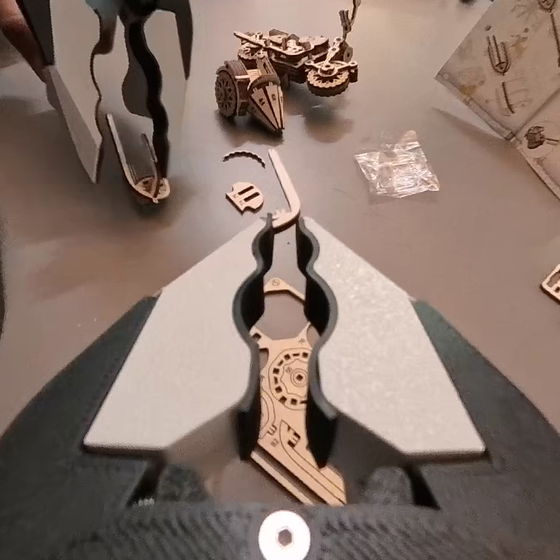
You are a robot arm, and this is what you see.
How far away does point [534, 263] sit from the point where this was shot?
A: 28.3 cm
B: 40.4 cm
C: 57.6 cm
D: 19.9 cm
A
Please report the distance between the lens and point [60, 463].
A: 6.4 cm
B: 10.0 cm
A
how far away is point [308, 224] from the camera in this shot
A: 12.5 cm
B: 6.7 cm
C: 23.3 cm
A
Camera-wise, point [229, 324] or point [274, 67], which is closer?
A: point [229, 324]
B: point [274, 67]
A
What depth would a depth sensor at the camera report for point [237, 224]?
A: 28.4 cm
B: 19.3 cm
A
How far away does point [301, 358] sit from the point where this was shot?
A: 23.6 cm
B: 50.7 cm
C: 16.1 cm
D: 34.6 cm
A
